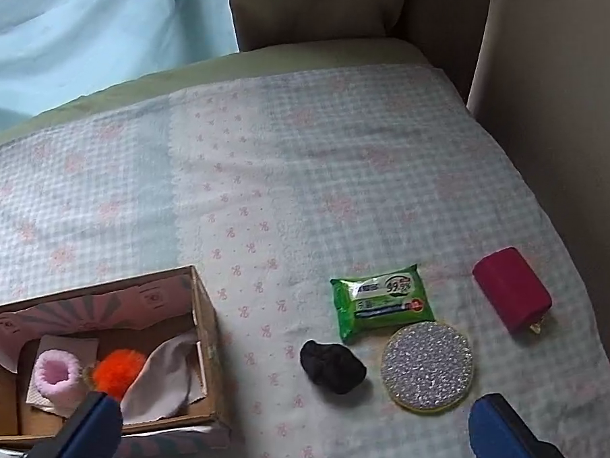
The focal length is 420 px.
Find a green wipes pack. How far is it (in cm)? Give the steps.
Location: (383, 299)
Opposite edges: (335, 311), (426, 296)
Apparent size = sqrt((426 - 335)^2 + (311 - 296)^2) = 92 px
Physical size: about 11.2 cm
Depth = focal length * physical size / apparent size = 420 * 11.2 / 92 = 51.1 cm
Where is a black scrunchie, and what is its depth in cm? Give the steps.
Location: (332, 367)
Opposite edges: (306, 342), (354, 389)
Apparent size = sqrt((354 - 306)^2 + (389 - 342)^2) = 67 px
Physical size: about 7.6 cm
Depth = focal length * physical size / apparent size = 420 * 7.6 / 67 = 47.6 cm
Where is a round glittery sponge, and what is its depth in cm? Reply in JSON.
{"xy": [430, 369], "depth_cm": 44.2}
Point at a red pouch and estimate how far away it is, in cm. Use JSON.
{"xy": [512, 289], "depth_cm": 45.6}
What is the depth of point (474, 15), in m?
0.716
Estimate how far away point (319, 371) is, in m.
0.441
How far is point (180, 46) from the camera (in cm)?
96.2
